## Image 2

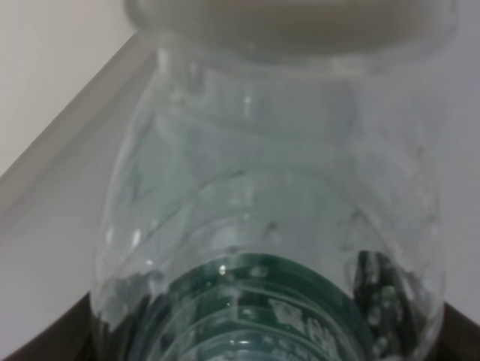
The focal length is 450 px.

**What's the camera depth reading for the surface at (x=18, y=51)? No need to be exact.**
220 mm

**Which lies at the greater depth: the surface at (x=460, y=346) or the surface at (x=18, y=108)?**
the surface at (x=18, y=108)

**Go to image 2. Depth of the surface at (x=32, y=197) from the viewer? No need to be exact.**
269 mm

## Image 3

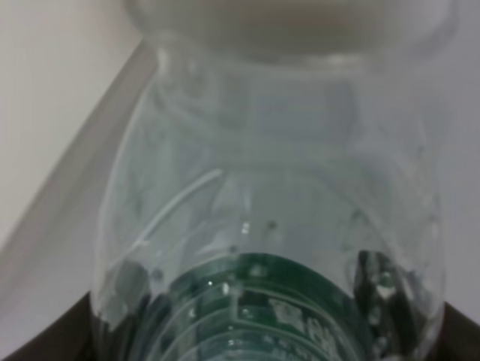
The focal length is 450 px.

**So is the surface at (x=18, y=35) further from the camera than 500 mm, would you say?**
no

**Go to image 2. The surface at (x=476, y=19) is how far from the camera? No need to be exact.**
240 mm

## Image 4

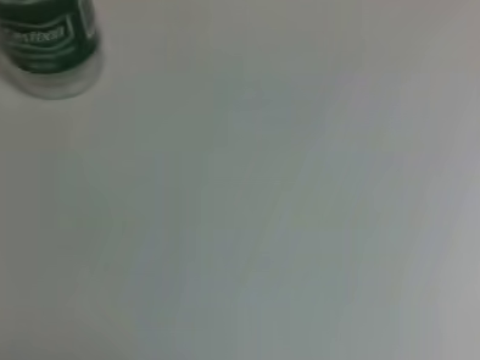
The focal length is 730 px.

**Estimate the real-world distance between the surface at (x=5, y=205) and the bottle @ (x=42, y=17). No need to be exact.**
101 mm

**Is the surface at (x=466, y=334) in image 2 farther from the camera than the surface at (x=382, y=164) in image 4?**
no

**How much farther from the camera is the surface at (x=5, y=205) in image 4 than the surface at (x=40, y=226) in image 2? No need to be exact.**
123 mm

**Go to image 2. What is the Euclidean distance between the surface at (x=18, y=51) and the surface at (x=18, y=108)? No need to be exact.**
32 mm

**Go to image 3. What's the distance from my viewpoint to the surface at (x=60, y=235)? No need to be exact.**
275 mm

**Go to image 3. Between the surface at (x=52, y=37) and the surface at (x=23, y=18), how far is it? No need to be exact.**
18 mm

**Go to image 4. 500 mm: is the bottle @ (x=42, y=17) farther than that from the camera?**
no

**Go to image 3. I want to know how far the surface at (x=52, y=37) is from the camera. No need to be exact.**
224 mm

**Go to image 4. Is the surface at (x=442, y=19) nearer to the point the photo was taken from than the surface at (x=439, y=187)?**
no

